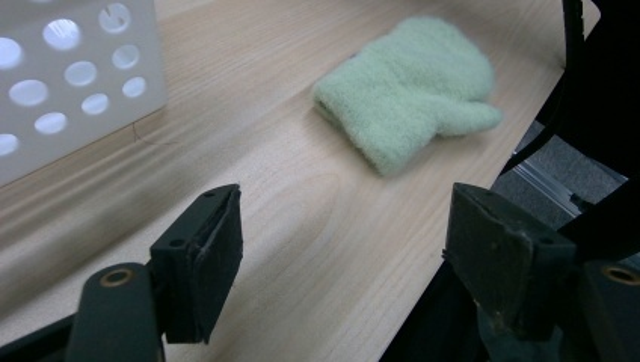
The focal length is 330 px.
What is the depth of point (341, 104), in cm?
15.6
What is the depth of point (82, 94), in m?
0.110
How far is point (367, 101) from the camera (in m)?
0.158
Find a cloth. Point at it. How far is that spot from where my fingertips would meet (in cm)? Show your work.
Where the fingertips would meet: pixel (348, 202), depth ≈ 11.4 cm
Cloth: pixel (405, 94), depth ≈ 16.4 cm
Ahead = object depth - fingertip depth = 16.4 - 11.4 = 5.0 cm
Right of the fingertips ≈ 3.3 cm
Down from the fingertips ≈ -5.1 cm
Total distance = √(ahead² + right² + down²) = √(5.0² + 3.3² + (-5.1)²) = 7.9 cm
